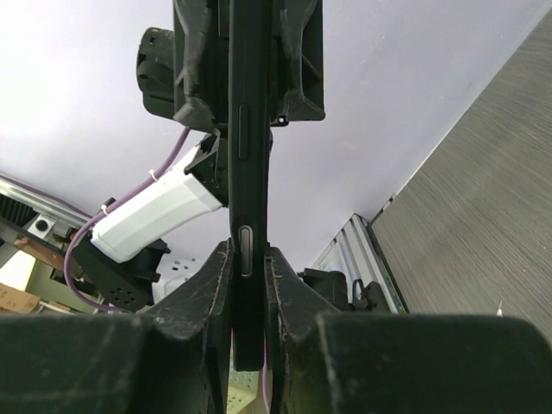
distant one of the spot at pixel (261, 78), the spot at pixel (64, 240): spot at pixel (64, 240)
point-to-point distance the spot at pixel (354, 25)–the spot at pixel (349, 192) (m): 0.32
the spot at pixel (235, 293) depth estimate (m): 0.12
nearer item, the spot at pixel (278, 320) vs the spot at pixel (349, 192): spot at pixel (278, 320)
the spot at pixel (360, 251) range from camera (m): 0.72
